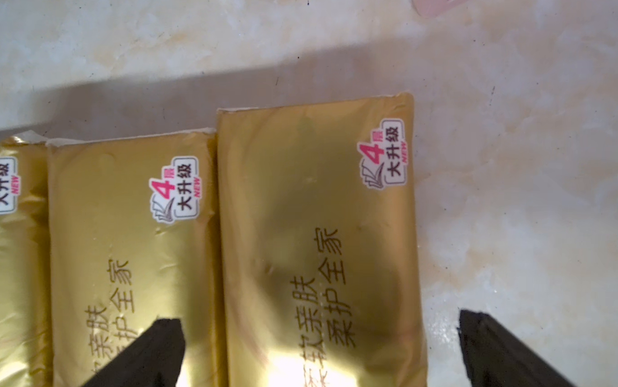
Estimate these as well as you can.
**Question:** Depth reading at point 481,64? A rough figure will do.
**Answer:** 179 millimetres

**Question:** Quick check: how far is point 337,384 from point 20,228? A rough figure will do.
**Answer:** 157 millimetres

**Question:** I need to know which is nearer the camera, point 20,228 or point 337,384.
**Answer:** point 337,384

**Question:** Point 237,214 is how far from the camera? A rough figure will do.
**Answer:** 128 millimetres

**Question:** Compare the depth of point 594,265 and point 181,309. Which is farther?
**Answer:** point 594,265

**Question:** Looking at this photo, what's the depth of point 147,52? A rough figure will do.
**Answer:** 211 millimetres

